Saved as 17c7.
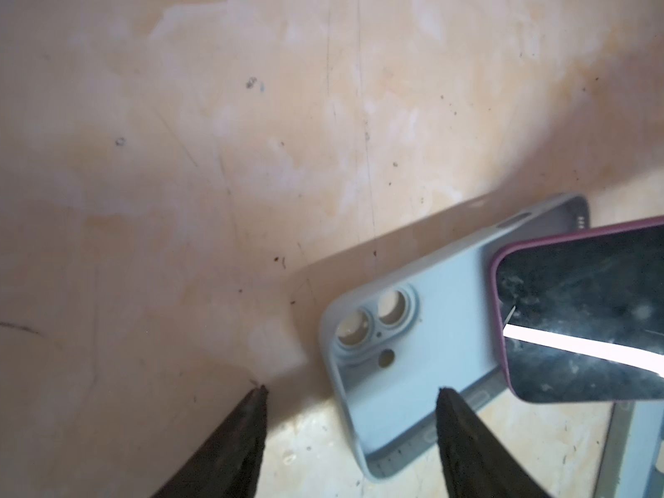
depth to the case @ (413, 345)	11.7 cm.
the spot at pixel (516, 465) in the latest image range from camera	6.1 cm.
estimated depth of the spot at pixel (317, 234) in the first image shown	10.4 cm.
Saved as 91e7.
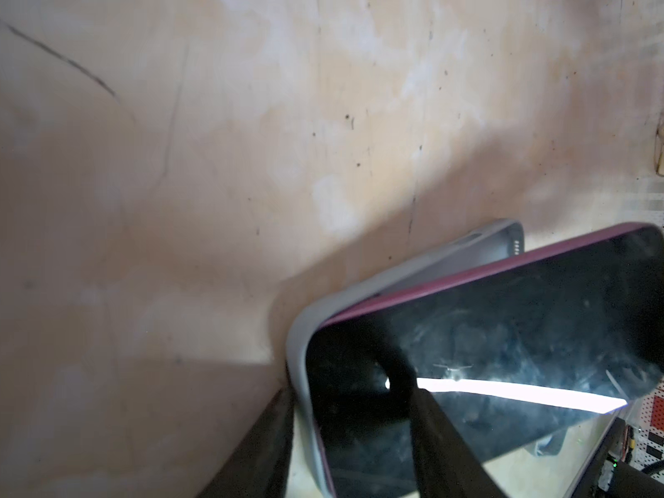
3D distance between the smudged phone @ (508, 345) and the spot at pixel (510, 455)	17.7 cm.
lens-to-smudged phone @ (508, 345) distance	10.0 cm.
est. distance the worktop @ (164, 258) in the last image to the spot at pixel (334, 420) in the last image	6.9 cm.
